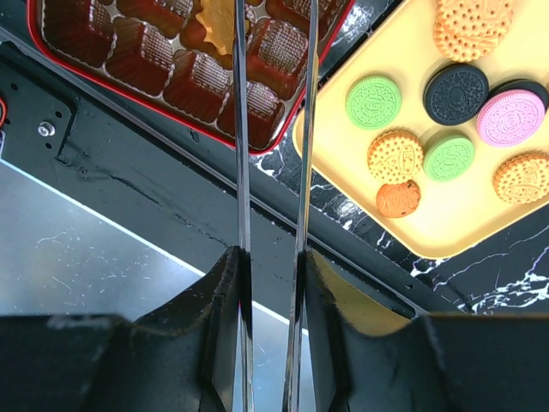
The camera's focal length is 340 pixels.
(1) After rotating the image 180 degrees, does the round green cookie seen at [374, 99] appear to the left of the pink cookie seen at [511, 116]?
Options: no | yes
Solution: no
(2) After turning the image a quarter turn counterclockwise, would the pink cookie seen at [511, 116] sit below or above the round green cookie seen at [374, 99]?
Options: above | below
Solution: above
